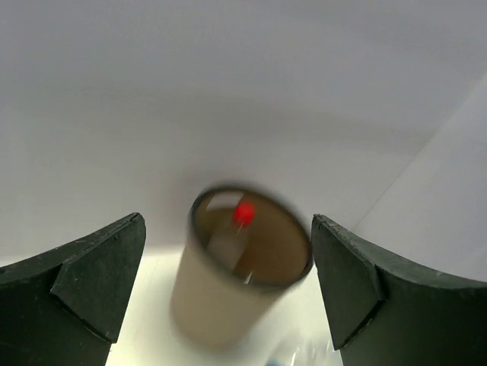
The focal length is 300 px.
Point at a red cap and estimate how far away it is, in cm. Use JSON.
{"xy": [244, 213], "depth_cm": 48.2}
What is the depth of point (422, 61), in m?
0.55
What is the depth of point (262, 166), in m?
0.60
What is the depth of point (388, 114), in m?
0.62
